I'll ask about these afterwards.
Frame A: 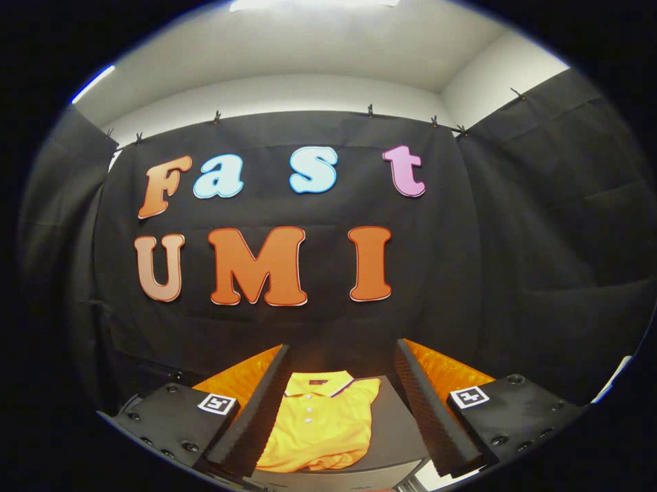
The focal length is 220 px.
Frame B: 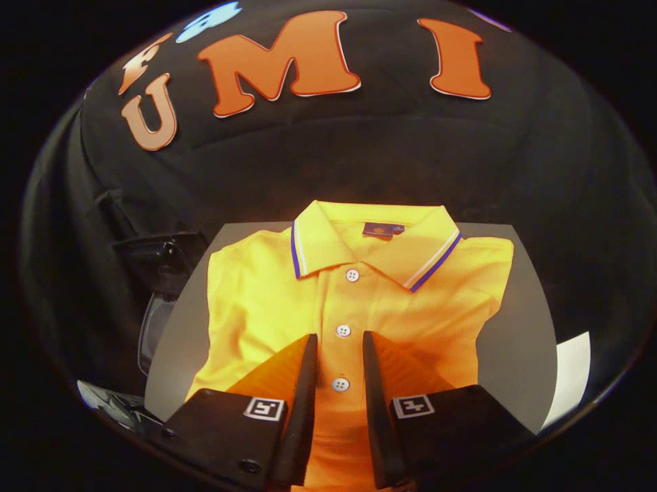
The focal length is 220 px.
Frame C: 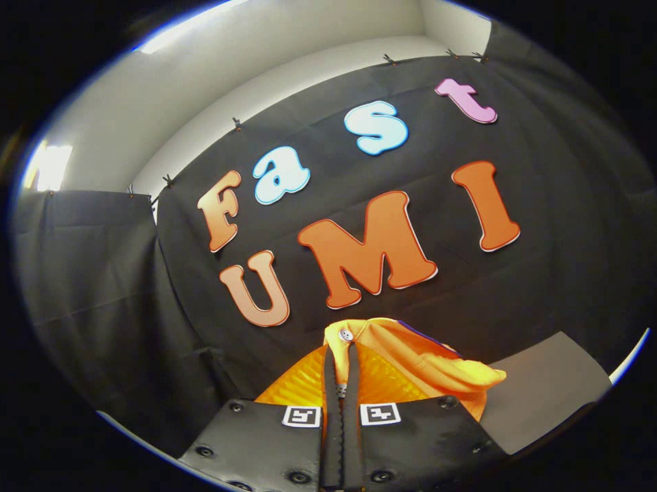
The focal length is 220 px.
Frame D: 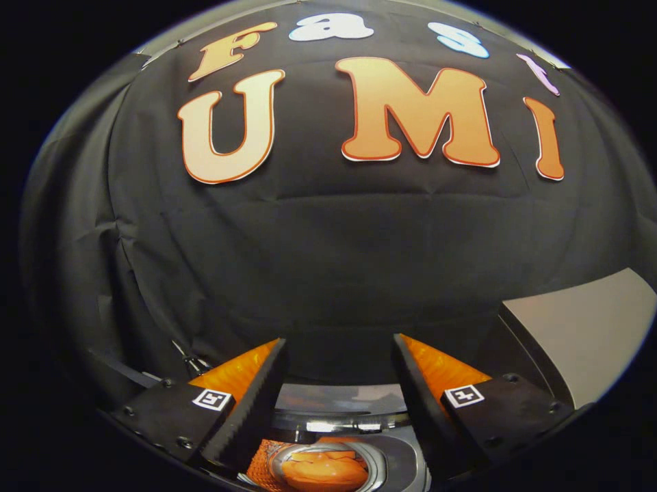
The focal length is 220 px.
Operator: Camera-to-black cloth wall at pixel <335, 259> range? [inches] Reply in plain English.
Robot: Roughly 18.2 inches from the viewpoint.
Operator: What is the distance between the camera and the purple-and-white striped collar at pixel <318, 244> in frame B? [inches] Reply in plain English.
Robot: 8.0 inches.
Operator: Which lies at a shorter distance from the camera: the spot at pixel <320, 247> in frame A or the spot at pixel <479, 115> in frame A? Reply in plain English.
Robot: The spot at pixel <320, 247> in frame A is closer.
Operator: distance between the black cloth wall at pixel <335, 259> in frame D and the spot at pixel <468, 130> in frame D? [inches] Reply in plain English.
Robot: Around 17.2 inches.
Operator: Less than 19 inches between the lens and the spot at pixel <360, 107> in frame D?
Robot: Yes
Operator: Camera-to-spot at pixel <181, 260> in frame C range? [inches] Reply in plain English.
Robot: It's about 37.2 inches away.
